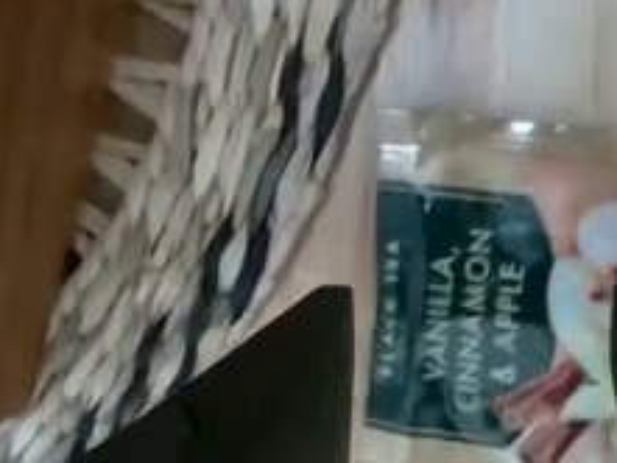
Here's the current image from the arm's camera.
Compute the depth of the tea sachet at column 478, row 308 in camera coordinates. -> roughly 5.7 in
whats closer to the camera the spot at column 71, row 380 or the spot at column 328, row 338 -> the spot at column 328, row 338
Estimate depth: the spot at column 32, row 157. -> roughly 5.9 in
